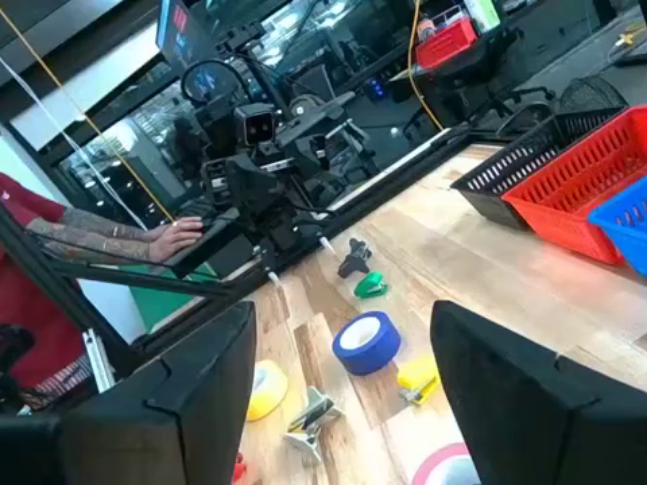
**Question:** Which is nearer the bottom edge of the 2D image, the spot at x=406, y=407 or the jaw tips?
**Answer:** The spot at x=406, y=407.

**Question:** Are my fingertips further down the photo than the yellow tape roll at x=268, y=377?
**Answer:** No.

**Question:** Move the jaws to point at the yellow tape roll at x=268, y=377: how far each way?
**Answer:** Left by 5.3 centimetres and down by 23.7 centimetres.

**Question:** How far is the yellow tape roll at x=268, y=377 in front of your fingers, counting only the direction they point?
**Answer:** 28.2 centimetres.

